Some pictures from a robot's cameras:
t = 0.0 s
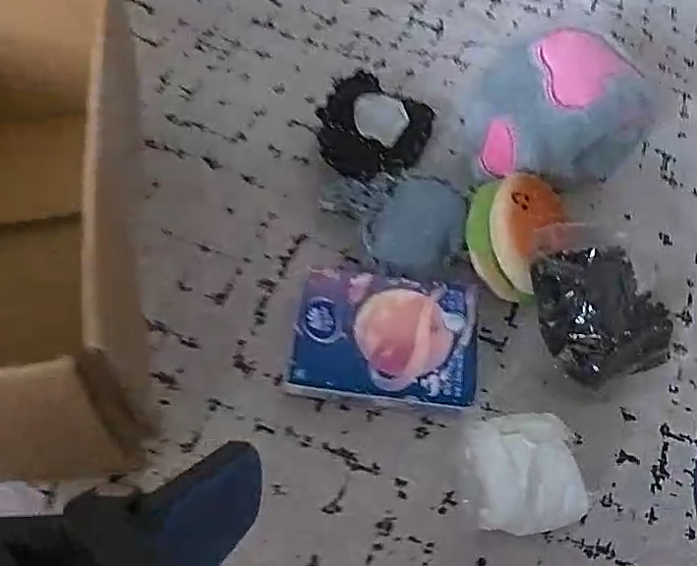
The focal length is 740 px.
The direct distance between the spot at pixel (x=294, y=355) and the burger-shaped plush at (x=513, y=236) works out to 10 centimetres.
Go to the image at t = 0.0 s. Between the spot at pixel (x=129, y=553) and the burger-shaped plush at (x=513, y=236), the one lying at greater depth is the burger-shaped plush at (x=513, y=236).
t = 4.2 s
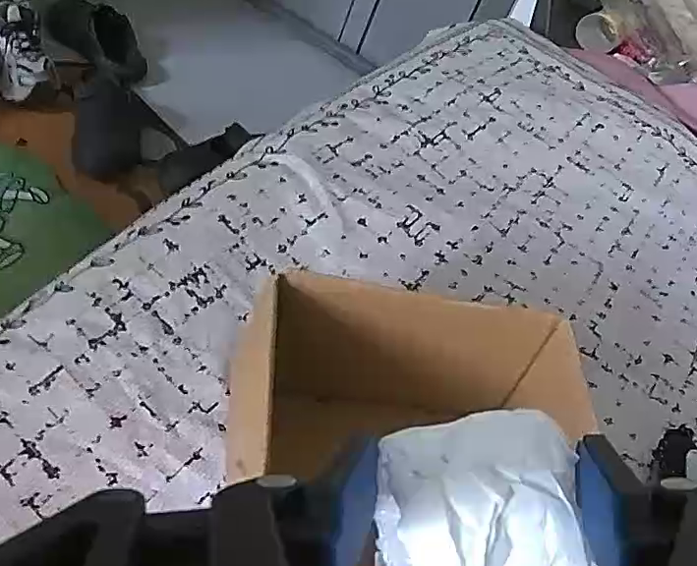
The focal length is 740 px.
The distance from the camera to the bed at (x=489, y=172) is 61 centimetres.
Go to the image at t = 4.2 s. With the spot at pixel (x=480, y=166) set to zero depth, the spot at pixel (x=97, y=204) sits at 48 centimetres.
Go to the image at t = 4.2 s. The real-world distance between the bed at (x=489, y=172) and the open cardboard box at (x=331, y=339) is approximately 30 centimetres.
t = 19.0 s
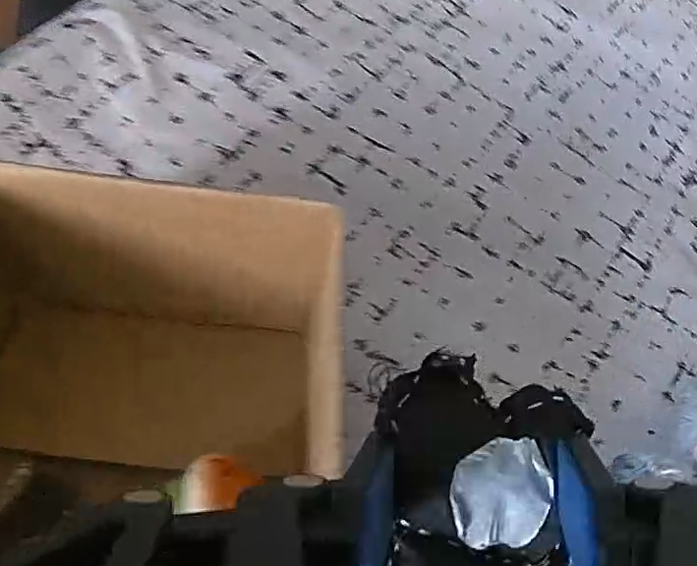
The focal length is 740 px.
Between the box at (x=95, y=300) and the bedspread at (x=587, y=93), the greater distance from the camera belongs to the bedspread.
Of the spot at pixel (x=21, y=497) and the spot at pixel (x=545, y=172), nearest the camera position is the spot at pixel (x=21, y=497).
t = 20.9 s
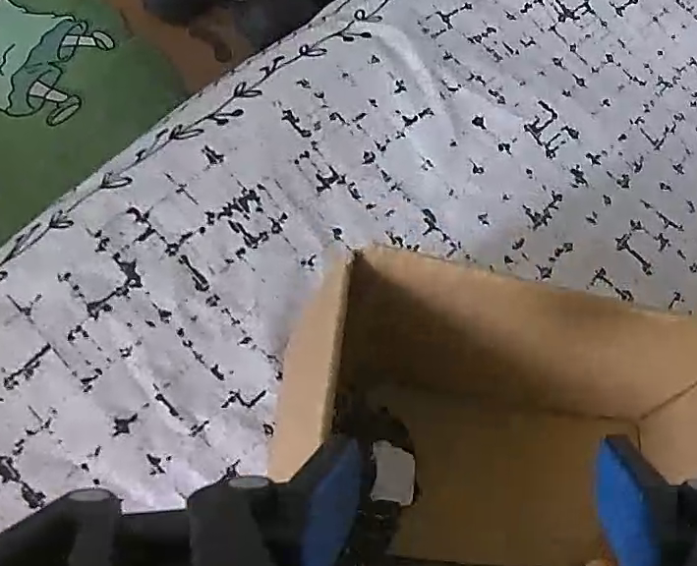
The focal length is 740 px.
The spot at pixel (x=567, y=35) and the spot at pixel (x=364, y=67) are 15 centimetres apart.
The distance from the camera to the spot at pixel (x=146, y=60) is 94 centimetres.
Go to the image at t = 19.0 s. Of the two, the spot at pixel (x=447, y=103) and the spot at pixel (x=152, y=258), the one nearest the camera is the spot at pixel (x=152, y=258).
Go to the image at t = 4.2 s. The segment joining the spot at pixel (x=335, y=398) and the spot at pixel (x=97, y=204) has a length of 81 centimetres.
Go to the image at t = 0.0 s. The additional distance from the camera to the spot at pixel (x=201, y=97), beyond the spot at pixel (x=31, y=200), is 6 centimetres.
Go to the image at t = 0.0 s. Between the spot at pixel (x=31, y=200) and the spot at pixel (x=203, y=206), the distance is 8 centimetres.
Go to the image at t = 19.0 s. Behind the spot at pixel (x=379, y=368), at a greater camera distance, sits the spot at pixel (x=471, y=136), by 9 centimetres.
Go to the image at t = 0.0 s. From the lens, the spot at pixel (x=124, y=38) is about 30 centimetres away.
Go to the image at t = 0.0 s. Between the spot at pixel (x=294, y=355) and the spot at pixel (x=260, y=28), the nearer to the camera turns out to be the spot at pixel (x=294, y=355).
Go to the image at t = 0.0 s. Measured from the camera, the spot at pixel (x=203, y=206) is 34 centimetres away.
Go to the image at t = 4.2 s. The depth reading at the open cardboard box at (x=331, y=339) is 37 centimetres.
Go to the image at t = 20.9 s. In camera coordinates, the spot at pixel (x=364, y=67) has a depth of 37 centimetres.
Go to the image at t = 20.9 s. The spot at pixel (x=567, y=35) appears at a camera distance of 44 centimetres.
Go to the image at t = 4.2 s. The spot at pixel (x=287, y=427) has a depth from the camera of 39 centimetres.
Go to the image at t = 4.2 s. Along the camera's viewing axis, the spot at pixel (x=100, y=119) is 117 centimetres out.
